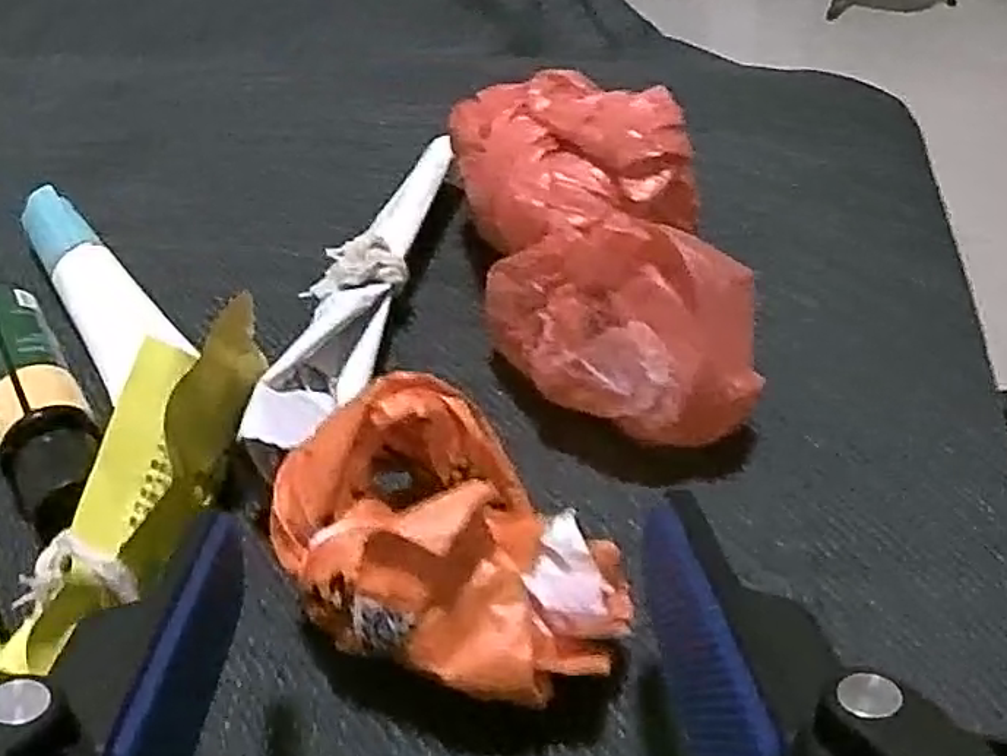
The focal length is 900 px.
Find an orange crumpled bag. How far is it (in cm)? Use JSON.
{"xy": [443, 549], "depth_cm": 11.6}
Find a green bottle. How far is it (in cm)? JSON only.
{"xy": [27, 388], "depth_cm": 16.6}
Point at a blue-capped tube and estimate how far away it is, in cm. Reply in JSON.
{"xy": [92, 271], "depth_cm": 20.9}
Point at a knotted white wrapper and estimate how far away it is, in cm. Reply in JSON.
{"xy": [355, 285], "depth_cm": 19.7}
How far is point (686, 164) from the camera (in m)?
0.172
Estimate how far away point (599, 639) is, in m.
0.121
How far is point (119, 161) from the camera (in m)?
0.267
